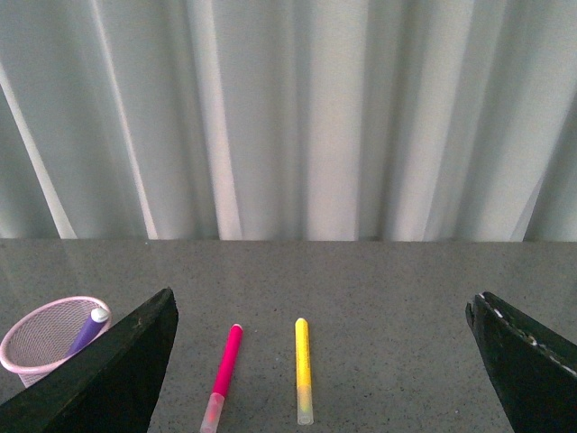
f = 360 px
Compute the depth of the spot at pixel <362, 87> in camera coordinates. The depth is 520 mm.
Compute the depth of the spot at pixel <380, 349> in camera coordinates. The depth is 432 mm.
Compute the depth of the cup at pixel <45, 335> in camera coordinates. The depth is 363 mm.
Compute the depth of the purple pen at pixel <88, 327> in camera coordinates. The depth is 337 mm.
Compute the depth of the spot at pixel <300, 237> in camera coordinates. The depth is 693 mm.
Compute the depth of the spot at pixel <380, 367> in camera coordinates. The depth is 410 mm.
